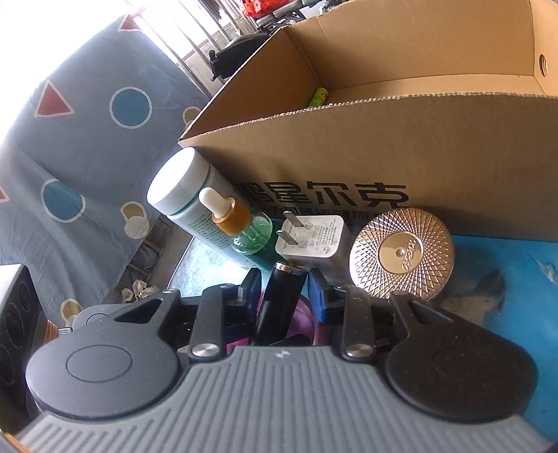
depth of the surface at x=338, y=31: 253 mm
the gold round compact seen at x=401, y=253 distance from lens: 123 mm
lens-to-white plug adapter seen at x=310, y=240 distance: 156 mm
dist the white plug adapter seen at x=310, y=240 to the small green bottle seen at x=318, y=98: 232 mm
